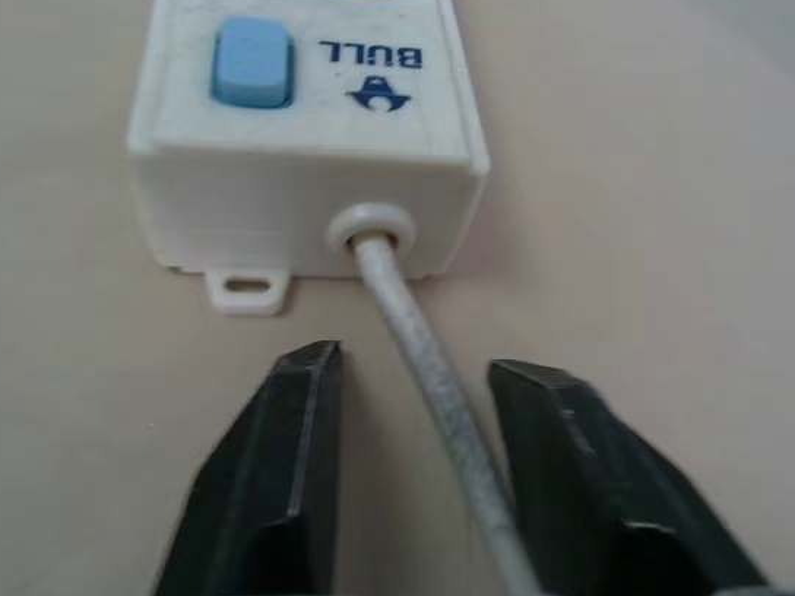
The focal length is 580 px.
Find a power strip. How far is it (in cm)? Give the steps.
Pixel: (306, 117)
Endpoints: (127, 140), (482, 140)
Apparent size = 482 − 127 = 355 px
True size ≈ 5.7 cm
Distance from the camera = focal length × true size ÷ apparent size = 580 × 5.7 ÷ 355 = 9.3 cm
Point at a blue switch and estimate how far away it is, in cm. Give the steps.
Pixel: (253, 59)
Endpoints: (215, 59), (292, 65)
Apparent size = √((292 − 215)² + (65 − 59)²) = 77 px
True size ≈ 1.3 cm
Distance from the camera = focal length × true size ÷ apparent size = 580 × 1.3 ÷ 77 = 9.8 cm
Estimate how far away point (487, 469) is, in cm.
8.6
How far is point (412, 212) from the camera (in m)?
0.100
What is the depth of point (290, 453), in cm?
6.6
